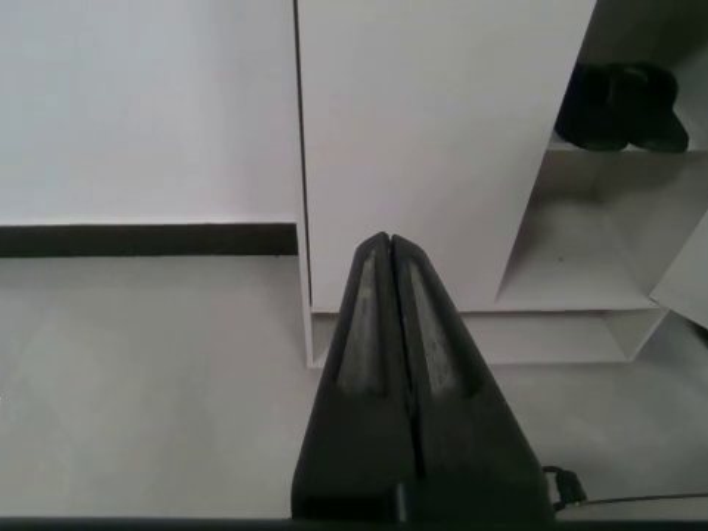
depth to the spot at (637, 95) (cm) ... 58.1
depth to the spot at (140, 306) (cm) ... 77.4
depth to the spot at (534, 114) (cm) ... 44.3
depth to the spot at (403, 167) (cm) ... 46.9
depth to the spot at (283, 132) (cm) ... 71.8
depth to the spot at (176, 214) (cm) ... 81.2
